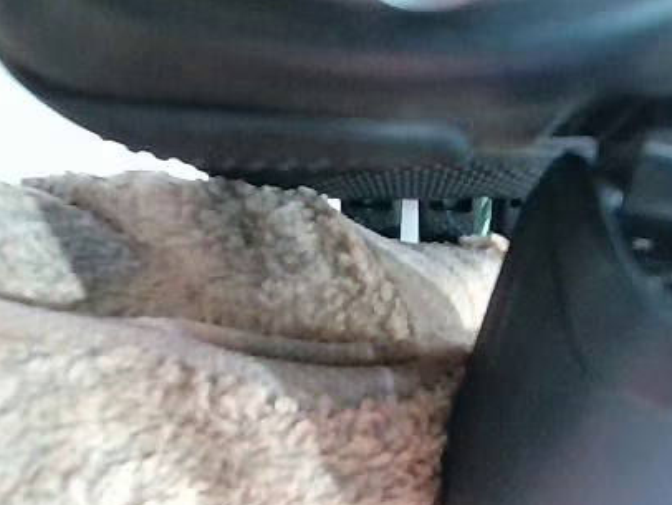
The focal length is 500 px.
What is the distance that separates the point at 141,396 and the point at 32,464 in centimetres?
1.5

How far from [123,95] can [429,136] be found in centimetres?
3.6

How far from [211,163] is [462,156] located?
0.04 metres

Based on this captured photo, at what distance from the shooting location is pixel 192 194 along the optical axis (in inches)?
3.11

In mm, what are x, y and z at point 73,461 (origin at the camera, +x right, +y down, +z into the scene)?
(-35, 28, 70)

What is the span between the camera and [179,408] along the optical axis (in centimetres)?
7.1

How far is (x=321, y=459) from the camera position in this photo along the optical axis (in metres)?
0.07

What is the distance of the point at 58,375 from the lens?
0.234 ft

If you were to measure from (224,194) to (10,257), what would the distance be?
29 millimetres

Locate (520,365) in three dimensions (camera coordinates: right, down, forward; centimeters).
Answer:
(2.4, 1.4, 6.0)

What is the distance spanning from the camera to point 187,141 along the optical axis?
0.232 ft

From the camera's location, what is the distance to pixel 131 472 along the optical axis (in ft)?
0.23

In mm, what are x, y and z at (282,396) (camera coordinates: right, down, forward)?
(-7, 20, 69)

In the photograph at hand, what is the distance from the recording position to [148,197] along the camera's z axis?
0.08 meters

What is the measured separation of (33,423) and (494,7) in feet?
0.24

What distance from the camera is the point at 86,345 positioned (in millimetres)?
71

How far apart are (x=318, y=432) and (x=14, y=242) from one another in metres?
0.05

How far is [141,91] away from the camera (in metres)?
0.07
